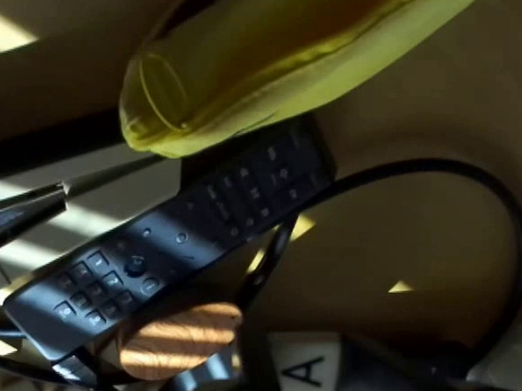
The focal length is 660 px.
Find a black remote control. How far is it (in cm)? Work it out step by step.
Location: (137, 262)
Edge pixels: (22, 330), (320, 139)
Apparent span = sqrt((320 - 22)**2 + (330 - 139)**2) = 354 px
Physical span ~ 17.5 cm
Distance from the camera = focal length * physical span / apparent span = 660 * 17.5 / 354 = 32.6 cm
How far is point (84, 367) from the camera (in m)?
0.36
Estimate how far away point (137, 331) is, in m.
0.34
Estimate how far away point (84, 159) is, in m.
0.28
